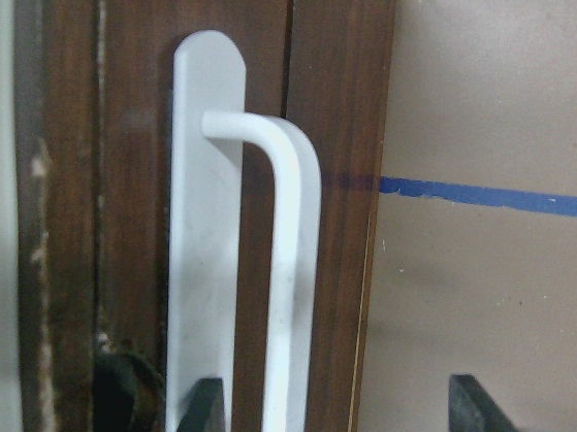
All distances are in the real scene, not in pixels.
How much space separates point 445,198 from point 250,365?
14.7 centimetres

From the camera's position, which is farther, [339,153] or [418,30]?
[418,30]

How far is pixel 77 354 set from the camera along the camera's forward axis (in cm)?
11.0

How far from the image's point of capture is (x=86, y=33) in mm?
102

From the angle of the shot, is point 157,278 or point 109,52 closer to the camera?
point 109,52

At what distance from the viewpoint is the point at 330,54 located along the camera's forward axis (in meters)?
0.202

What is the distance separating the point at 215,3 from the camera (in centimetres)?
13.5

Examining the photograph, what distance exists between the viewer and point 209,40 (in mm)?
129

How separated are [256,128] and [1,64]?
57 mm

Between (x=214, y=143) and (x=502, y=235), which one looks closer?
(x=214, y=143)

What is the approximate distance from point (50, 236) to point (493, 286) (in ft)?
0.733

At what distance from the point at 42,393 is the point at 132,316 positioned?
2.6 centimetres

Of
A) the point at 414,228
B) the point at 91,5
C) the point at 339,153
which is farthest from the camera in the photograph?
the point at 414,228

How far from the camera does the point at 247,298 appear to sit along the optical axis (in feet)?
0.556

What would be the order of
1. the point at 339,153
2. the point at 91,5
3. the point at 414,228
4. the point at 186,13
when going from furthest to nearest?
the point at 414,228, the point at 339,153, the point at 186,13, the point at 91,5

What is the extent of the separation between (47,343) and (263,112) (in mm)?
97

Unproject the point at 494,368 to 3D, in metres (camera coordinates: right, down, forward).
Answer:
(0.113, 0.083, 0.257)

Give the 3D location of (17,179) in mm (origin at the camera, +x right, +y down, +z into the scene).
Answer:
(-56, -7, 99)

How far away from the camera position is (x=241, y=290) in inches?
6.53

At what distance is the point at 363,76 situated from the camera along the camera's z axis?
0.775ft

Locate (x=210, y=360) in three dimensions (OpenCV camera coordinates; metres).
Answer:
(-0.024, 0.044, 0.146)

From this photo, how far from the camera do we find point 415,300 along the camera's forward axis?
276 millimetres

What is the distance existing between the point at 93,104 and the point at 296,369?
3.29 inches
